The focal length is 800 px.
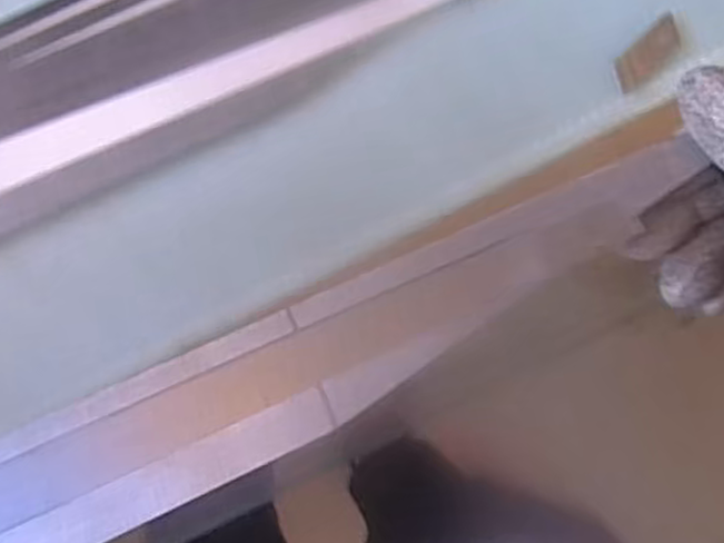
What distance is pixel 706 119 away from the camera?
0.926ft

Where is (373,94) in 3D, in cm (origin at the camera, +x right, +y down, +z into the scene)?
(0.3, -10.2, 46.7)

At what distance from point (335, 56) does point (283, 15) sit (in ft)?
0.127

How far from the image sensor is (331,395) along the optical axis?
0.991ft

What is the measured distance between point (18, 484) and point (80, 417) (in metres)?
0.043

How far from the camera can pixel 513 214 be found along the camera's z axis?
0.990ft

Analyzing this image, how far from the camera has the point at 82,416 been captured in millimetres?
323

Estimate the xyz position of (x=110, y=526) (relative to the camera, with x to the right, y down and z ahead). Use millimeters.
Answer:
(-101, 102, 314)

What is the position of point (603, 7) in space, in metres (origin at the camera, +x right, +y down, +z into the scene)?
(0.129, -0.151, 0.491)

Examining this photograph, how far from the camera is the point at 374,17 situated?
46.5cm

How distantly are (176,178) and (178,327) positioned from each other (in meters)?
0.090

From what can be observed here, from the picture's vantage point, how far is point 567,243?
11.53 inches

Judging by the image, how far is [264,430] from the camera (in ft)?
1.005

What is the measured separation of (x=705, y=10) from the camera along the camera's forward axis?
1.648ft

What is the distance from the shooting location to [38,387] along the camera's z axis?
0.478 m
